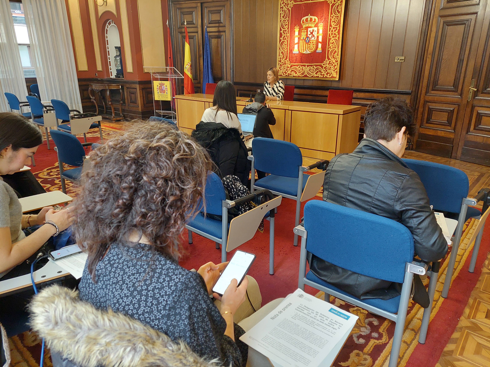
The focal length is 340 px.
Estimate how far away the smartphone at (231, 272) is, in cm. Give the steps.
Edges: (247, 252), (220, 295)
Physical span across the view ≈ 16.0 cm
Apparent span = √((247 - 220)² + (295 - 252)²) = 51 px
Distance = focal length · physical span / apparent span = 340 · 16.0 / 51 = 106.7 cm
